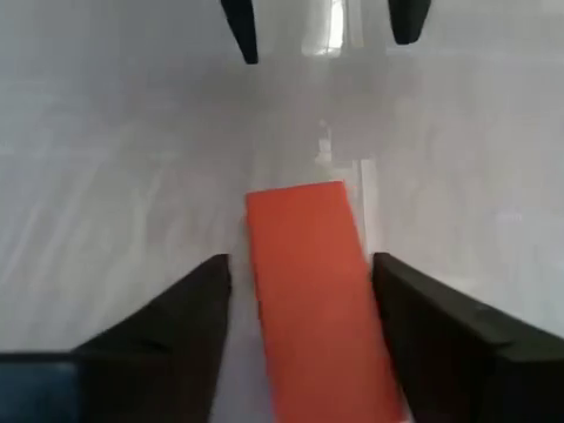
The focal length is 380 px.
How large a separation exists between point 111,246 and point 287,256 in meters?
0.051

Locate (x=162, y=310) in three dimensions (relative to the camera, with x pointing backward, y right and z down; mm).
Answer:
(-69, -22, 18)

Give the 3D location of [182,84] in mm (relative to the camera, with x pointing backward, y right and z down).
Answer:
(-130, -34, -44)

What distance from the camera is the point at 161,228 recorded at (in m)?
0.110

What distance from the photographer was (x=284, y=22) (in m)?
0.143

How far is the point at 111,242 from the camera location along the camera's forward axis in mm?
107

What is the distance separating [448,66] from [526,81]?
0.089 ft

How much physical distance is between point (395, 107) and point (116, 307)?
0.351 ft

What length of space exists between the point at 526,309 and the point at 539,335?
0.047 m

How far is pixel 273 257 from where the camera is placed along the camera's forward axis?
0.327ft

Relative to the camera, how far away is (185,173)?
0.117m

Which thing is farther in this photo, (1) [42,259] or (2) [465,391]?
(1) [42,259]

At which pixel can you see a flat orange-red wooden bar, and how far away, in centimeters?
(316, 293), 9.7 centimeters

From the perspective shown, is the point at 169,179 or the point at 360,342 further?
the point at 169,179

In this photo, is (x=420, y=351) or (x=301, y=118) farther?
(x=301, y=118)

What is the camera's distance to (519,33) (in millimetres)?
146

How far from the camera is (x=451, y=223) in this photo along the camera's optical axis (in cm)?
11.6

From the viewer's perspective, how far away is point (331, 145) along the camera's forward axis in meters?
0.124
